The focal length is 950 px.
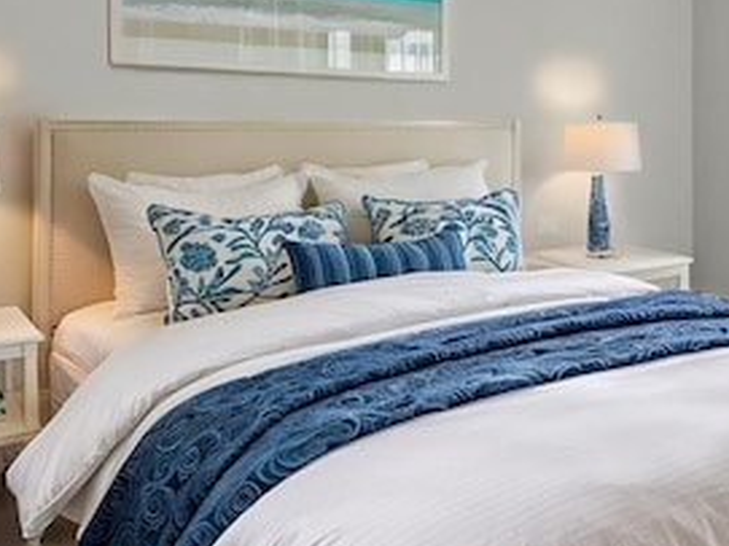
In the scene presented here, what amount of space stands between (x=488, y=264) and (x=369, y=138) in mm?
833

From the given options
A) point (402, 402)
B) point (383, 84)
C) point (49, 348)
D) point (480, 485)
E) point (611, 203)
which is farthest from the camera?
point (611, 203)

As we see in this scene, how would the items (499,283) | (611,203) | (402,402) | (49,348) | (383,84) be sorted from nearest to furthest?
(402,402)
(499,283)
(49,348)
(383,84)
(611,203)

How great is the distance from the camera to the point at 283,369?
2125 mm

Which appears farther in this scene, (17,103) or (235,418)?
(17,103)

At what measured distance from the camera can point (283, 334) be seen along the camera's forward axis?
93.1 inches

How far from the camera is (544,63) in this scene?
4.33 meters

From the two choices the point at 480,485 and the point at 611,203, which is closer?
the point at 480,485

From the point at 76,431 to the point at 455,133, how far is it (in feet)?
7.19

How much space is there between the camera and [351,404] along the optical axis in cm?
188

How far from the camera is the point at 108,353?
111 inches

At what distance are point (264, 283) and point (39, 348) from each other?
0.75m

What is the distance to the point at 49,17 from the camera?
321cm

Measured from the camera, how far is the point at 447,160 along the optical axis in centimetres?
398

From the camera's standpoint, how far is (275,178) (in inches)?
134

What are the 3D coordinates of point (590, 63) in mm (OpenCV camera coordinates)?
(1104, -1025, 4483)

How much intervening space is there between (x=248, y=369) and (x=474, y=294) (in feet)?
2.43

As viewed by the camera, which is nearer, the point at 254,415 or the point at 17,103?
the point at 254,415

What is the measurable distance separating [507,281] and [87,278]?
1413 millimetres

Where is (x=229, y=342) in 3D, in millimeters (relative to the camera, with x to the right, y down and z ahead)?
(-306, 157, 2329)

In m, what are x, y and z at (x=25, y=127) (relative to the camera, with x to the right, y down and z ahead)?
(-1.08, -0.48, 3.22)

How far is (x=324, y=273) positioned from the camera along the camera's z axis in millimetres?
2863

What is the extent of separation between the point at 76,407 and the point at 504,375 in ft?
3.37
